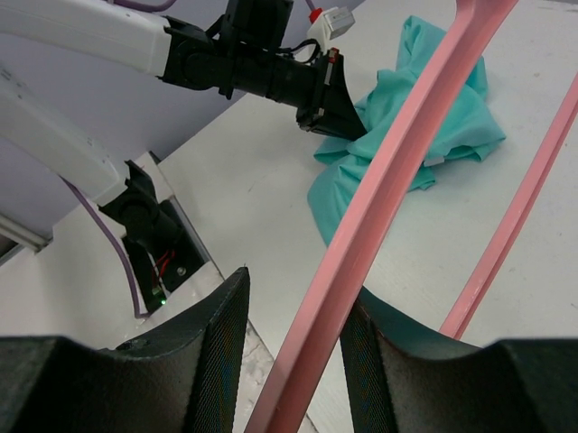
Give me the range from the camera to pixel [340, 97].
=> 0.46 meters
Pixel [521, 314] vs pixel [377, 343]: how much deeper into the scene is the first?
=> 0.28 meters
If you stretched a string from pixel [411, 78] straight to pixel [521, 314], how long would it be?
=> 0.32 meters
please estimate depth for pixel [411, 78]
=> 0.48 meters
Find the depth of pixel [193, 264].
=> 0.56 meters
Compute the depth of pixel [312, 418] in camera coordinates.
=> 0.38 meters
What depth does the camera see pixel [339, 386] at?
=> 0.38 meters
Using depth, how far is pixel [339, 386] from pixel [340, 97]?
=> 0.35 meters
